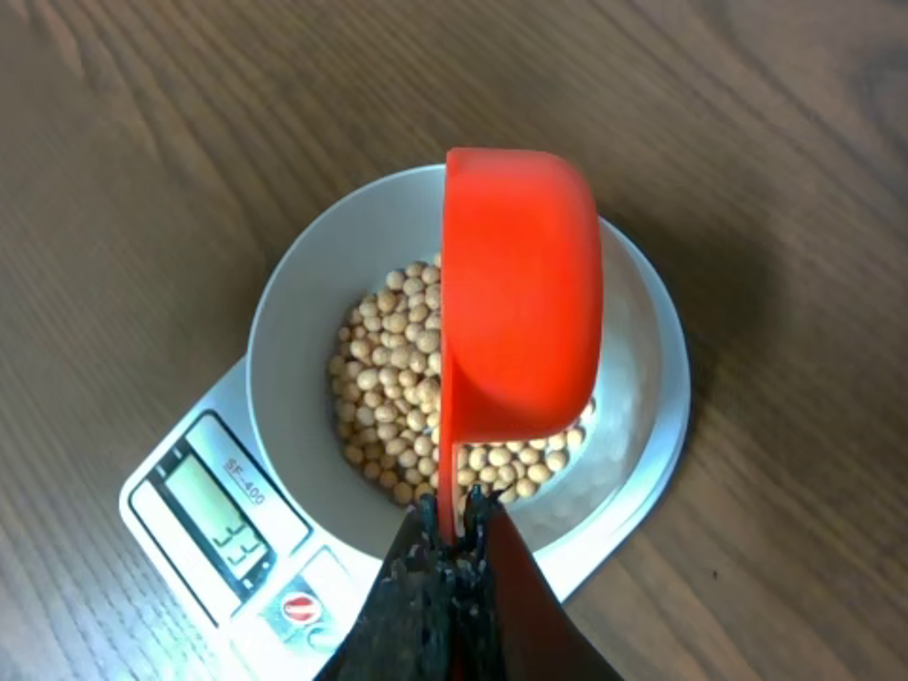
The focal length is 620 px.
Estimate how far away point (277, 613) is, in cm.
23.1
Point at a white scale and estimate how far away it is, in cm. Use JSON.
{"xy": [269, 583], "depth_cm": 23.4}
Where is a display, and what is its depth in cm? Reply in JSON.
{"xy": [210, 509], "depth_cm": 24.4}
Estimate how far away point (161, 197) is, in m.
0.304
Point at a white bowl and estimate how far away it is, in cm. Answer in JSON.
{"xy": [375, 233], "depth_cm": 20.6}
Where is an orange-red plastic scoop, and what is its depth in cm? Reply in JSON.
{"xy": [523, 282], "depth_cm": 10.0}
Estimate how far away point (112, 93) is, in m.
0.324
